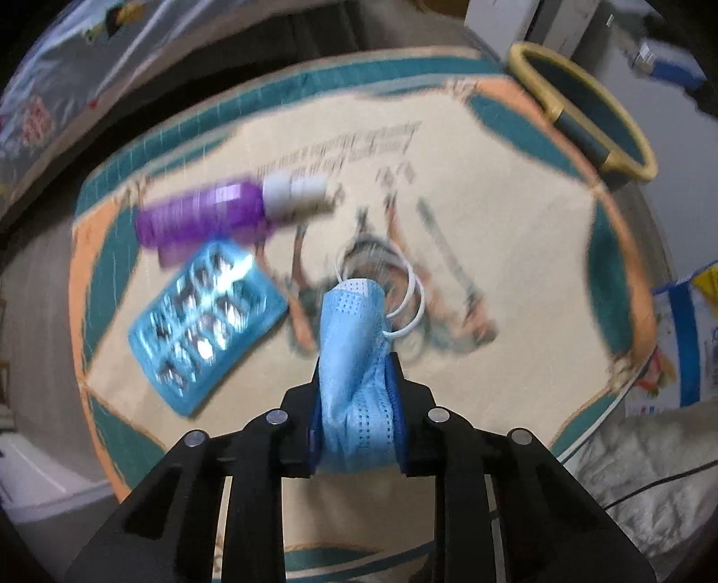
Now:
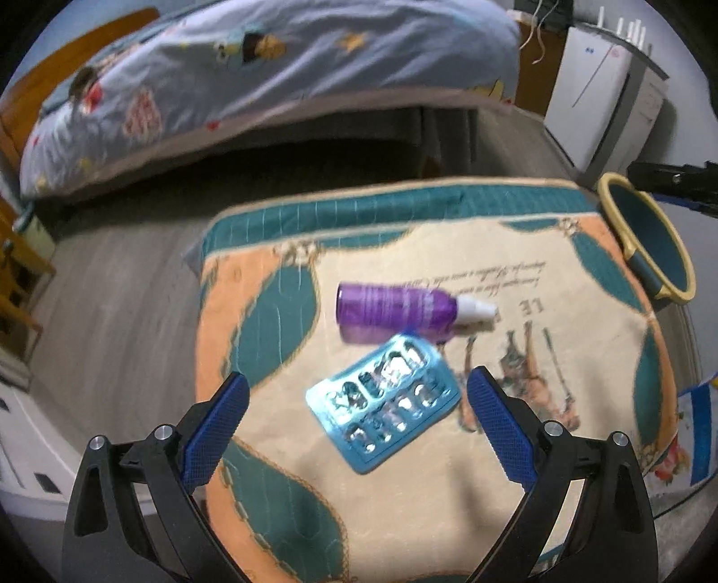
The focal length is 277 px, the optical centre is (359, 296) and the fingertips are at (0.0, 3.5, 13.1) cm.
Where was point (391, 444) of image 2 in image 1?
[205, 379]
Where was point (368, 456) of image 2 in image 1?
[185, 396]
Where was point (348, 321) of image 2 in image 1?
[157, 245]
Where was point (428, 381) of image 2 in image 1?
[234, 296]
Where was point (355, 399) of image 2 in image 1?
[163, 332]
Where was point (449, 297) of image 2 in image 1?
[256, 184]
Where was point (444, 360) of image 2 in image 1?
[260, 264]
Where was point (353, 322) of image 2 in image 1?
[159, 244]
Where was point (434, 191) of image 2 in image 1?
[270, 84]
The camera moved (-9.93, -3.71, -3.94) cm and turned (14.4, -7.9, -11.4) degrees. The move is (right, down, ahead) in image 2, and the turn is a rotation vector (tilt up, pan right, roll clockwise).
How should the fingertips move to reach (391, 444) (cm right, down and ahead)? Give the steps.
Match in image 1: (205, 379)
Lens distortion: too large to triangulate
Depth by eye ≈ 16.6 cm
Right of the camera ≈ 2.2 cm
Down from the camera ≈ 9.9 cm
Offset = (right, down, depth) − fingertips = (2.2, 9.9, 16.6) − (0.0, 3.5, 13.1) = (2.2, 6.4, 3.5) cm
Between the fingers? no
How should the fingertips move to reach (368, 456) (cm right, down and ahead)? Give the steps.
Match in image 1: (185, 396)
Lens distortion: too large to triangulate
Depth by eye ≈ 16.2 cm
Right of the camera ≈ 0.6 cm
Down from the camera ≈ 10.6 cm
Offset = (right, down, depth) − fingertips = (0.6, 10.6, 16.2) − (0.0, 3.5, 13.1) = (0.6, 7.1, 3.1) cm
Between the fingers? no
